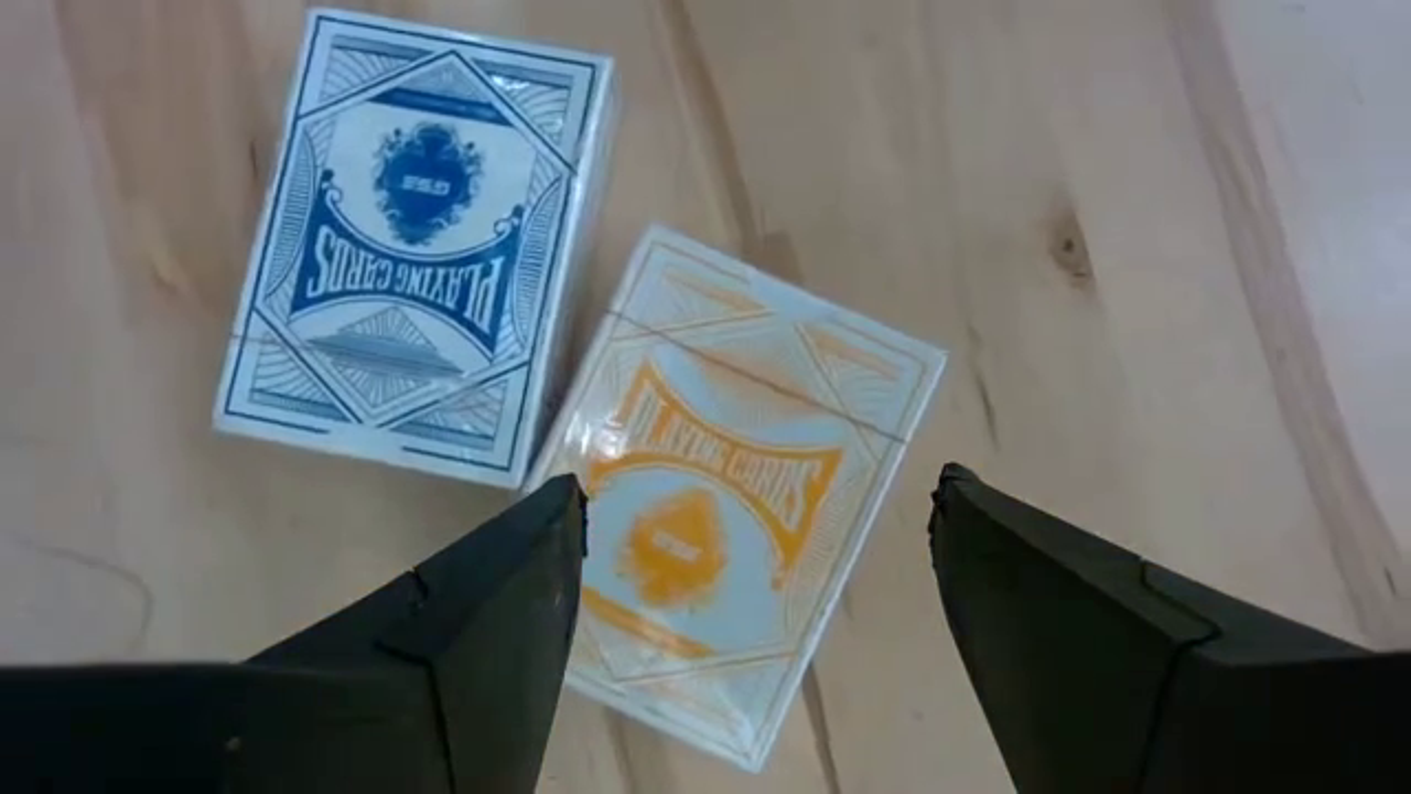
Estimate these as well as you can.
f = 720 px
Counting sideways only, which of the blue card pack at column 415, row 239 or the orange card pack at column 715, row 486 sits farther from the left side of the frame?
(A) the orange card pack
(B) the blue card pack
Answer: (A)
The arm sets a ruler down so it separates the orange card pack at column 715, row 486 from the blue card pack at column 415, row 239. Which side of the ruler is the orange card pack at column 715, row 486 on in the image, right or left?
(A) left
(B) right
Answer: (B)
